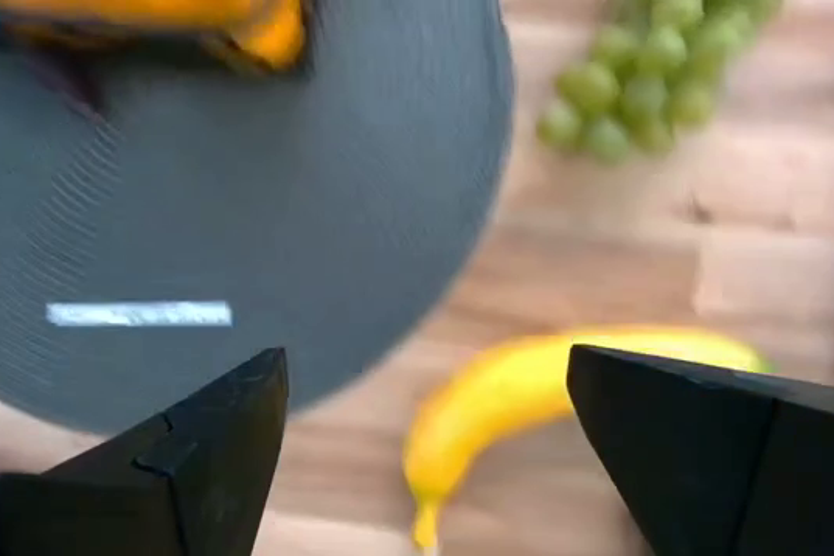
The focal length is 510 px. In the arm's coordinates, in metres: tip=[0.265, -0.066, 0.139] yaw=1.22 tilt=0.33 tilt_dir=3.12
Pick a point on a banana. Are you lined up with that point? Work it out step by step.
Banana: pixel (503, 396)
Where the gripper would land: (437, 303)
Offset right in the image ~ 0.030 m
Offset up in the image ~ -0.039 m
Image right, in the arm's axes = (cos(yaw), sin(yaw)) = (cos(1.22), sin(1.22)) = (0.344, 0.939)
Image up, in the arm's axes = (-sin(yaw), cos(yaw)) = (-0.939, 0.344)
Move = offset right * image right + offset up * image up = 0.030 * (0.344, 0.939) + (-0.039) * (-0.939, 0.344) = (0.047, 0.015) m
Goal = tip + move = (0.265, -0.066) + (0.047, 0.015) = (0.312, -0.051) m
Distance to move = sqrt(0.047**2 + 0.015**2) = 0.049 m
Lined up (within 0.02 m)? 0.049 >= 0.02, so no
